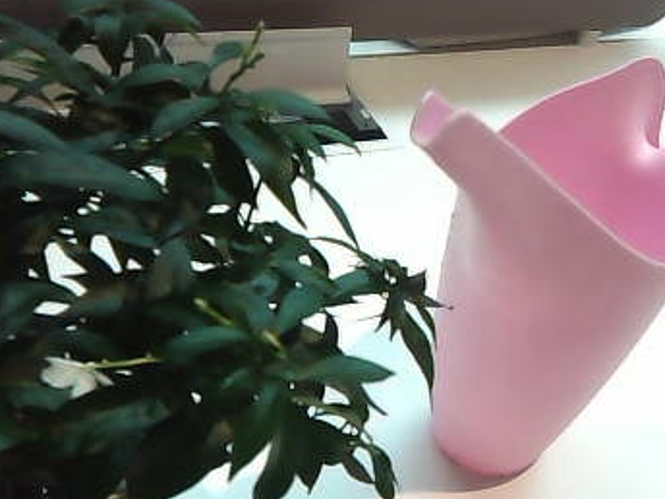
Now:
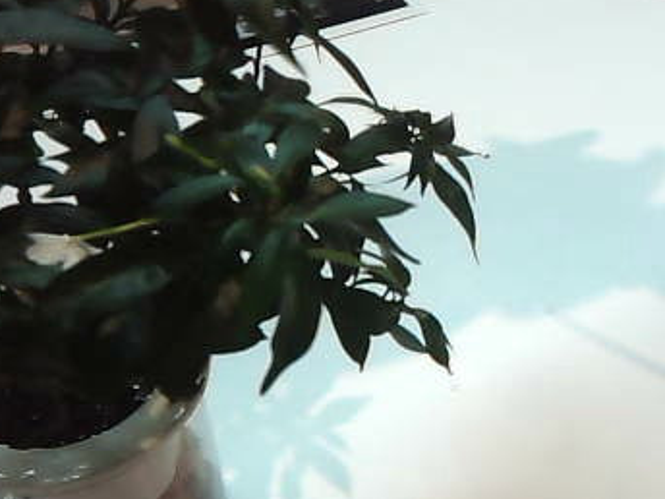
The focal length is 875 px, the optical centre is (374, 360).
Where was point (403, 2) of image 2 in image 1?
[382, 135]
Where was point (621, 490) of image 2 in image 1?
out of view
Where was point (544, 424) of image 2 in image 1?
out of view
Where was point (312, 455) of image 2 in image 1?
out of view
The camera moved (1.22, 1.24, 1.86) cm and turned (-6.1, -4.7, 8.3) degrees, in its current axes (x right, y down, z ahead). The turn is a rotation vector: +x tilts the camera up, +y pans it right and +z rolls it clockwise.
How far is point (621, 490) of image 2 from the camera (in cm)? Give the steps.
Match in image 1: out of view, so can't triangulate
Depth by eye ≈ 45.5 cm
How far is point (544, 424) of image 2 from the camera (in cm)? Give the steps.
Match in image 1: out of view, so can't triangulate
Depth by eye ≈ 48.1 cm
